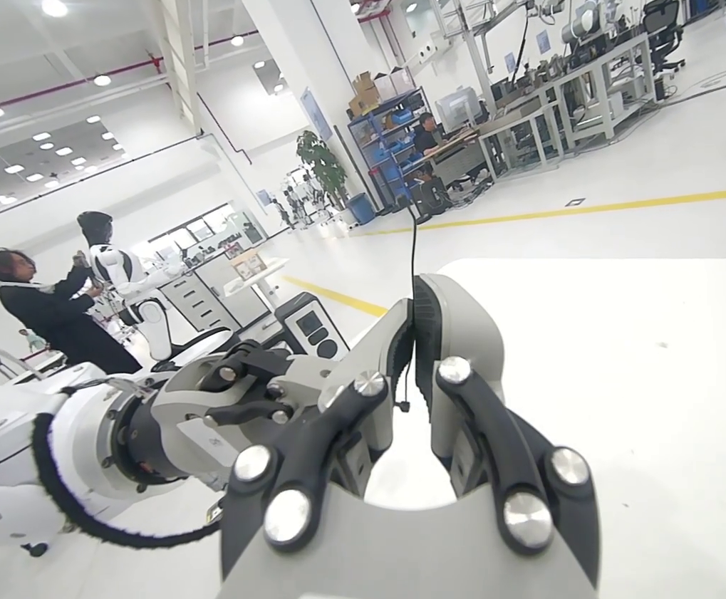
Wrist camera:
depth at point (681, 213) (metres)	1.50
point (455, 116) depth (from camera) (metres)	3.88
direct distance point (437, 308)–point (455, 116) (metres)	4.61
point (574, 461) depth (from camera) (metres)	0.06
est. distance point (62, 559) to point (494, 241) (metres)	3.25
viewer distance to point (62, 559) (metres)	1.96
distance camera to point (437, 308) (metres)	0.10
